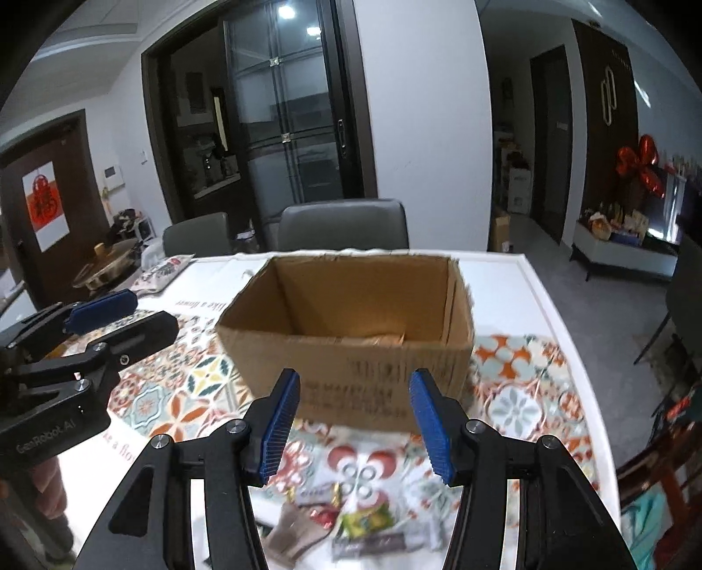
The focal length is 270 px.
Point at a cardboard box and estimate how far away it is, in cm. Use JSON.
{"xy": [354, 323], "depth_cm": 38.7}
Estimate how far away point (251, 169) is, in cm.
147.6
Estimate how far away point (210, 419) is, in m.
0.32
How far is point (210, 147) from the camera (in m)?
2.48
